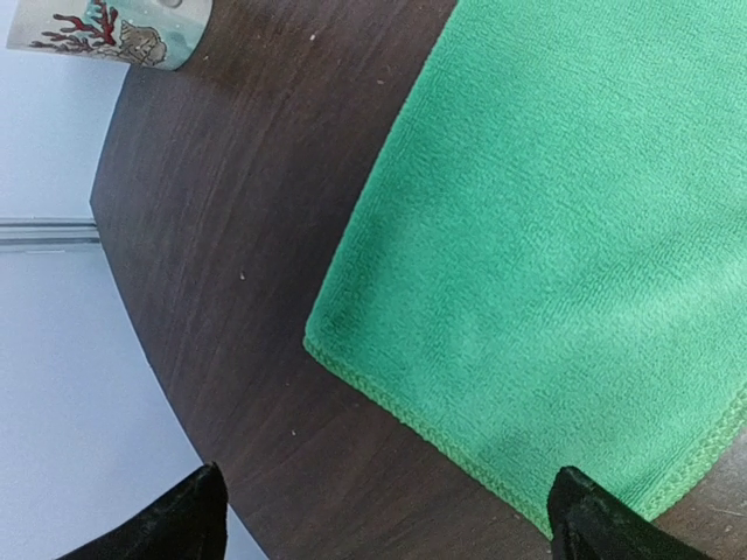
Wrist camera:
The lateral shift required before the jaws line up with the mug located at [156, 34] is 0.159 meters to the left.
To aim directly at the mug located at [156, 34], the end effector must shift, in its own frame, up.
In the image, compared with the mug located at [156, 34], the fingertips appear lower.
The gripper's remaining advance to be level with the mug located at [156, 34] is 0.190 meters.
